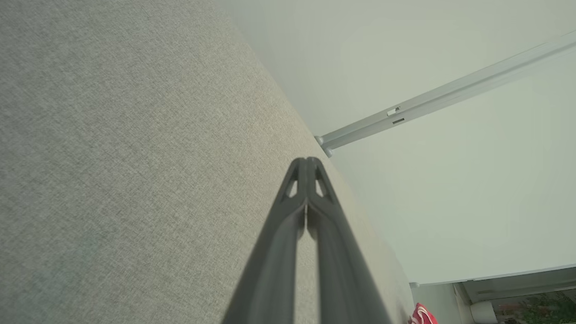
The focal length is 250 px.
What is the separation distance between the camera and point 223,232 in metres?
0.22

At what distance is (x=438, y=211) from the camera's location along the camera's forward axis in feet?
2.88

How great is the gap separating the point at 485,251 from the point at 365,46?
0.93 meters

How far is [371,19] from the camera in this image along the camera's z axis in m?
0.56

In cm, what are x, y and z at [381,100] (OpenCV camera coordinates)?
(26.6, -17.5, 68.9)

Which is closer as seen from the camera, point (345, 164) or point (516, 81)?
point (516, 81)

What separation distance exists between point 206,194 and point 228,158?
0.154 feet

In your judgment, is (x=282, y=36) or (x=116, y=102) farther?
(x=282, y=36)

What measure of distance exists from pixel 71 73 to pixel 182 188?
0.356ft

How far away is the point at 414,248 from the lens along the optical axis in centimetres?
103.5

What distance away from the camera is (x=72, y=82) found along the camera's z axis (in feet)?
0.53

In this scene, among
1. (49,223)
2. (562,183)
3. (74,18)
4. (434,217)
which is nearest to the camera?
(49,223)

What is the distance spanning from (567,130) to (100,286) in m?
0.97

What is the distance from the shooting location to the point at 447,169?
760mm

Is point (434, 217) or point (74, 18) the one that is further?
point (434, 217)

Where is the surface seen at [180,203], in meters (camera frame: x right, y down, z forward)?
(-0.084, 0.033, 0.199)

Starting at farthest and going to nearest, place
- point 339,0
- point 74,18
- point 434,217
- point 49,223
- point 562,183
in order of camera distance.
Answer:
point 434,217
point 562,183
point 339,0
point 74,18
point 49,223

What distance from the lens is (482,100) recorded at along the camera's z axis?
1.994 ft

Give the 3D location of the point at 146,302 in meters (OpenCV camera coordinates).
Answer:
(-0.091, 0.090, 0.162)

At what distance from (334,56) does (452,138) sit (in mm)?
419

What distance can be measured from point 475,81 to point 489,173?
1.047ft

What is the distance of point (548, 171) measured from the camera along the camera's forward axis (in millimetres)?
669

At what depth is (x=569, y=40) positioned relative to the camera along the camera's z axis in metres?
0.47
